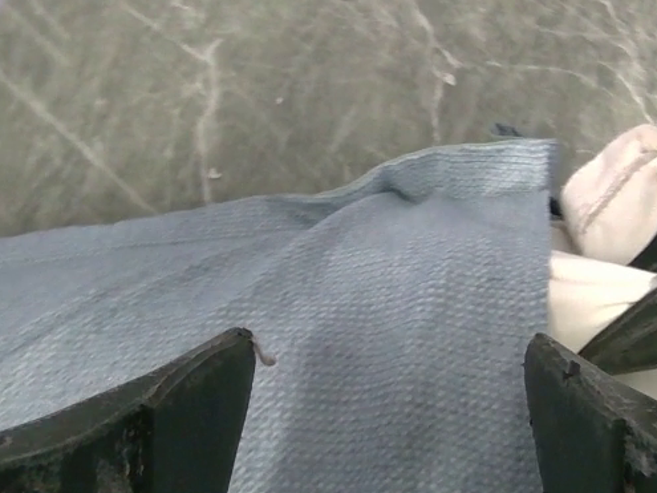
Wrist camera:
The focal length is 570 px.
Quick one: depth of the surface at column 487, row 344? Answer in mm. I'd say 155 millimeters.
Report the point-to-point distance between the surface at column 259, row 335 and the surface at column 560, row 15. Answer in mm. The distance is about 389 millimeters.
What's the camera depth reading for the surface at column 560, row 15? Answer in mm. The surface at column 560, row 15 sits about 433 millimeters away.
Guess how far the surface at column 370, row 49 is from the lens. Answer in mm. Roughly 459 millimeters from the viewpoint.
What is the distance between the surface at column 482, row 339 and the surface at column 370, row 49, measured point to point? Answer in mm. Just about 353 millimeters.
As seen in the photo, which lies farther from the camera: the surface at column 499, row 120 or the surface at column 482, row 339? That would be the surface at column 499, row 120.
